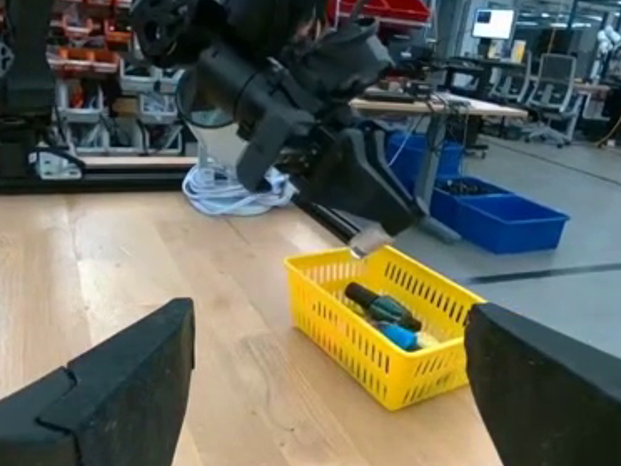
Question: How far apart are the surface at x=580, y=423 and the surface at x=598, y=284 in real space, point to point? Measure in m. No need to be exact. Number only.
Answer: 2.95

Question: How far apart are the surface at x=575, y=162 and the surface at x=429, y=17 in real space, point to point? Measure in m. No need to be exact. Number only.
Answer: 1.98

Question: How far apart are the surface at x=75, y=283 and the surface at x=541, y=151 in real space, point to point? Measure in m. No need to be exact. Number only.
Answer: 5.56

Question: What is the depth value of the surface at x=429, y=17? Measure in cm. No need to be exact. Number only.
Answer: 476

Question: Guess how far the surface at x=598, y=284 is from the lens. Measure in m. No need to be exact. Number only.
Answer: 2.69

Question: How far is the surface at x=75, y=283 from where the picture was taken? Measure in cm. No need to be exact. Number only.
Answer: 47

